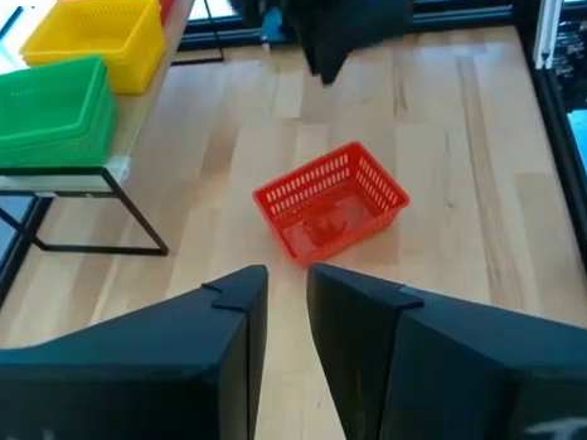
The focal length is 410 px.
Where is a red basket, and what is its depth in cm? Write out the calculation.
Position in the image: (338, 199)
Edges: (312, 162), (354, 242)
Span in pixels = sqrt((354 - 312)^2 + (242 - 162)^2) = 90 px
Actual span: about 11.5 cm
Depth = focal length * actual span / span in pixels = 410 * 11.5 / 90 = 52.4 cm
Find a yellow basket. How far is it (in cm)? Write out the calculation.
Position in the image: (106, 25)
Edges: (25, 42), (164, 42)
Span in pixels = 164 - 25 = 139 px
Actual span: about 16.9 cm
Depth = focal length * actual span / span in pixels = 410 * 16.9 / 139 = 49.8 cm
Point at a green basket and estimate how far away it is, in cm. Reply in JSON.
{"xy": [38, 120], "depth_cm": 49.9}
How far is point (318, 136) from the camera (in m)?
0.623
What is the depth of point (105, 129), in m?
0.453
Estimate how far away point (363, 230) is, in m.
0.479
